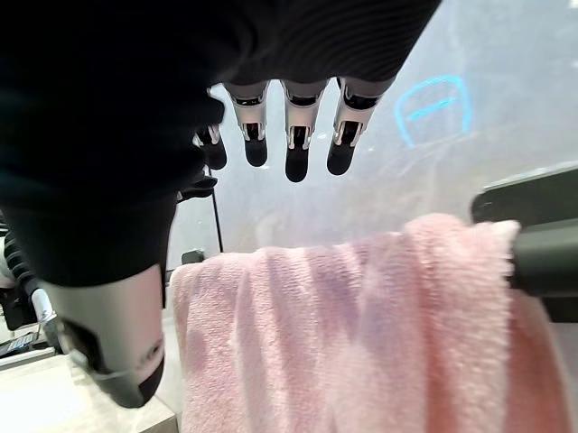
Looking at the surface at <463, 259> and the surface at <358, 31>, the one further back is the surface at <463, 259>.
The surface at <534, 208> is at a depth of 0.110m.
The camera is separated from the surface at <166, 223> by 0.065m.
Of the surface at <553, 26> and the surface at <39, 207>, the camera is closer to the surface at <39, 207>.
